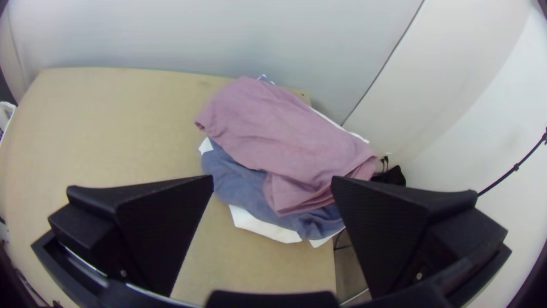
direct distance point <137, 67>–the folded mauve cloth seen at <285, 136> = 602 mm
range to point <374, 56> = 598 mm
point-to-point distance point <374, 56>–point <297, 174> = 580 mm
spatial distance point <225, 129> to point <284, 242> = 220 mm
range to the folded mauve cloth seen at <285, 136> = 272 mm
camera depth of point <197, 154> = 389 mm
point <284, 242> vs point <137, 67> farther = point <137, 67>
distance camera to point <297, 174> = 240 mm
